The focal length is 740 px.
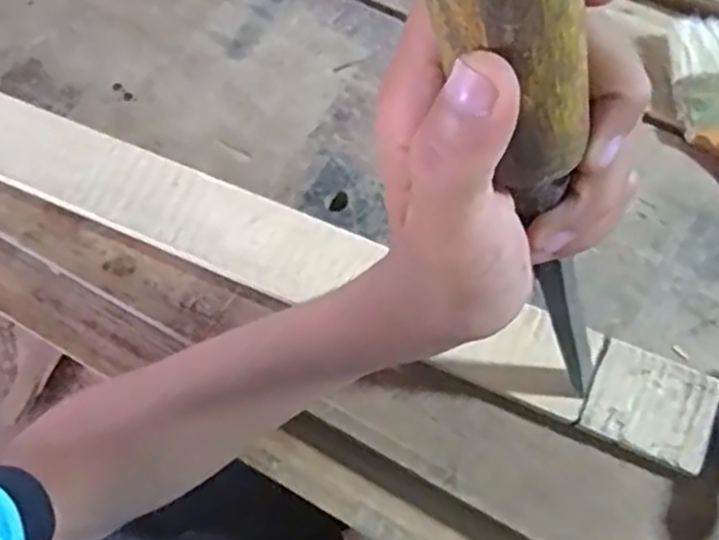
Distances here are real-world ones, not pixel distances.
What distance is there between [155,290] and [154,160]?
6.4 centimetres

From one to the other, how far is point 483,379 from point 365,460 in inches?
2.53

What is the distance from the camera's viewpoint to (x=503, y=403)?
1.020 feet

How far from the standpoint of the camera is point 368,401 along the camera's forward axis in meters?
0.318

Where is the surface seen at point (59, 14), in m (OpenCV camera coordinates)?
(-0.167, -0.143, 0.411)

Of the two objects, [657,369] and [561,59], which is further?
[657,369]

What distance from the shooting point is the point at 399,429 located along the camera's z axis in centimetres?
31.3

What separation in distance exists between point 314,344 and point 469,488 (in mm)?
111

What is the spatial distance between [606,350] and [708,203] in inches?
3.74

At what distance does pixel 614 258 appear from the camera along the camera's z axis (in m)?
0.335

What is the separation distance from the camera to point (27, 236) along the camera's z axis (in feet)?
1.179

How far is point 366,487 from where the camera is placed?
1.064ft

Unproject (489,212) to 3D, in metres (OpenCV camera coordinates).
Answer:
(0.029, -0.013, 0.164)

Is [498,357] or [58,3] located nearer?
[498,357]

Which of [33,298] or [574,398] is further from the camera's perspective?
[33,298]

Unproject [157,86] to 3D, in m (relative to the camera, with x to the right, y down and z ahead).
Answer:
(-0.105, -0.096, 0.385)

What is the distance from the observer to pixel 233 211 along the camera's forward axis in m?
0.345

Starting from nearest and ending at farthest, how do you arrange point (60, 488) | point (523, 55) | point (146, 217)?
point (523, 55), point (60, 488), point (146, 217)

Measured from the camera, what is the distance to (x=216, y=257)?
33.7 centimetres

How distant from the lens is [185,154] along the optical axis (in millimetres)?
370

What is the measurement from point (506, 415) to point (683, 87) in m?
0.183

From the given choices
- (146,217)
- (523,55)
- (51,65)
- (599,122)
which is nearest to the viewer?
(523,55)

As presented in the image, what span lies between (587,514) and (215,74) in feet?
0.905
